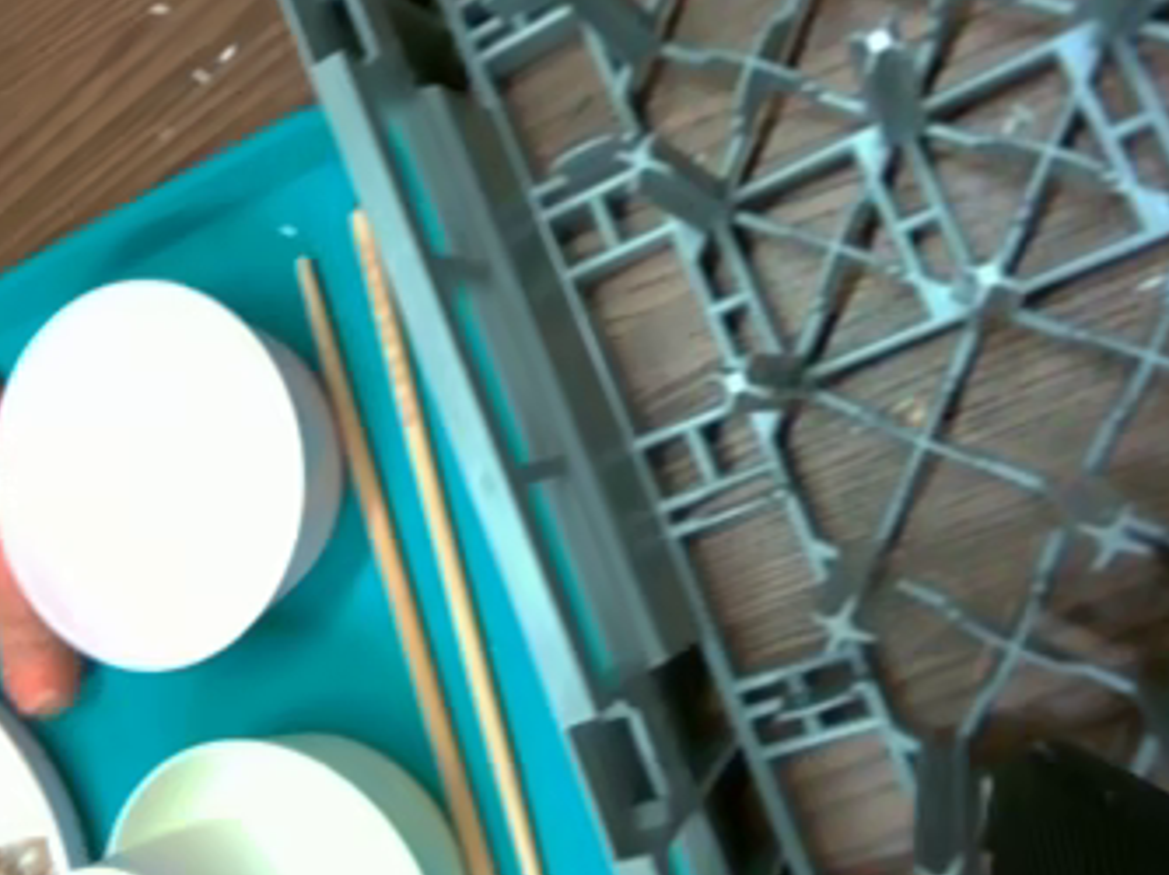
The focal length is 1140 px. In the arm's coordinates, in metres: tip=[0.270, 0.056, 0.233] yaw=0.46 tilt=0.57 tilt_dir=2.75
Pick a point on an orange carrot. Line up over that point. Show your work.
Orange carrot: at (40, 670)
Where the gripper would land: (790, 504)
Error right in the picture ~ -0.251 m
Error up in the picture ~ -0.070 m
Picture right, in the arm's axes = (cos(yaw), sin(yaw)) = (cos(0.46), sin(0.46)) = (0.896, 0.444)
Picture up, in the arm's axes = (-sin(yaw), cos(yaw)) = (-0.444, 0.896)
Move = error right * picture right + error up * picture up = -0.251 * (0.896, 0.444) + (-0.070) * (-0.444, 0.896) = (-0.194, -0.174) m
New position = tip + move = (0.270, 0.056) + (-0.194, -0.174) = (0.076, -0.118) m
Distance to move = sqrt((-0.194)**2 + (-0.174)**2) = 0.261 m
Lined up before moving (within 0.02 m)? 0.261 >= 0.02, so no
